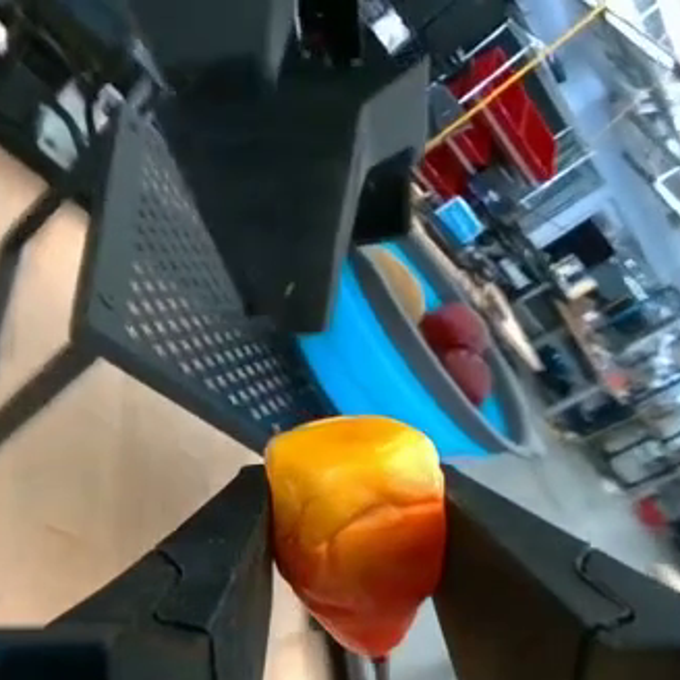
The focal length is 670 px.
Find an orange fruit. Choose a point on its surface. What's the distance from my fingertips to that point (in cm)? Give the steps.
Where the fingertips would meet: pixel (343, 491), depth ~ 10.9 cm
Orange fruit: pixel (355, 523), depth ~ 8.7 cm
Forward = object depth - fingertip depth = 8.7 - 10.9 = -2.2 cm
Right of the fingertips ~ 0.0 cm
Down from the fingertips ~ 0.1 cm
Distance = sqrt(forward**2 + right**2 + down**2) = sqrt((-2.2)**2 + 0.0**2 + 0.1**2) = 2.2 cm
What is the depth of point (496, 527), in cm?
7.9
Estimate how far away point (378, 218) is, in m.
0.20
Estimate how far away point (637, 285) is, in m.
5.25
